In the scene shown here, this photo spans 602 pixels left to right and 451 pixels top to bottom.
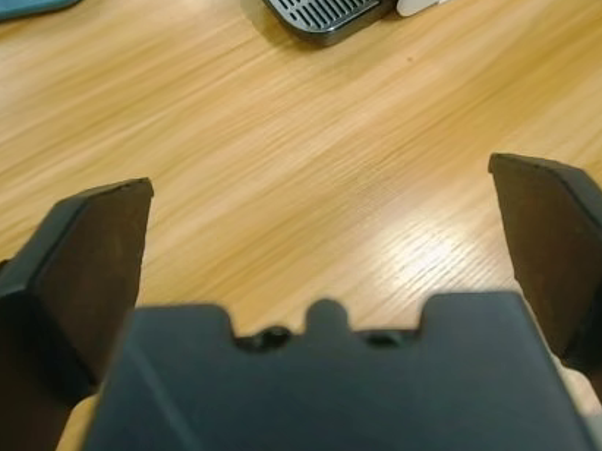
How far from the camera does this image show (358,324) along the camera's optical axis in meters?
0.303

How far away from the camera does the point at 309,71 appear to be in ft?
1.138

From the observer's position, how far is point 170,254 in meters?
0.304

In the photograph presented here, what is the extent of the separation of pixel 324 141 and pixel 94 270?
0.258 m

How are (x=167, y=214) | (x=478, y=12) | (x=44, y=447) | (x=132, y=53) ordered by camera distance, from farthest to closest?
(x=478, y=12) > (x=132, y=53) > (x=167, y=214) > (x=44, y=447)

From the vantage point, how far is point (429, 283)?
314 millimetres

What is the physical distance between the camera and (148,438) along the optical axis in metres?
0.046

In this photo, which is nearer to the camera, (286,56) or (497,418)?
(497,418)

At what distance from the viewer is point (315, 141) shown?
13.10 inches

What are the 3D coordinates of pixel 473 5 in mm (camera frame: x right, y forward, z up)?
(154, 376, 197)

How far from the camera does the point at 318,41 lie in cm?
34.1

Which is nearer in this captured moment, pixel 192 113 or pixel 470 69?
pixel 192 113

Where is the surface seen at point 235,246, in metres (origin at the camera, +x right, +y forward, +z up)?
(-0.046, 0.309, -0.015)

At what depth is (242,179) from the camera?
32.1 centimetres

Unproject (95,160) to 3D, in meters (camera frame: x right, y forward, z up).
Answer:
(-0.146, 0.315, 0.047)

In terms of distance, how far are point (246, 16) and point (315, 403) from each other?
0.363 metres

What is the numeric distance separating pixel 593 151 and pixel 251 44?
0.296 m

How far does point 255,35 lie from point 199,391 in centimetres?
34.8

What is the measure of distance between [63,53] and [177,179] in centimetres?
13.3

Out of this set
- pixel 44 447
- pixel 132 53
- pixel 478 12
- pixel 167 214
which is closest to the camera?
pixel 44 447

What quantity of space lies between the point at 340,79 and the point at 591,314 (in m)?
0.303

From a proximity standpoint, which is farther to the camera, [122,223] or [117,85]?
[117,85]

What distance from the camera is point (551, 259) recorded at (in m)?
0.090
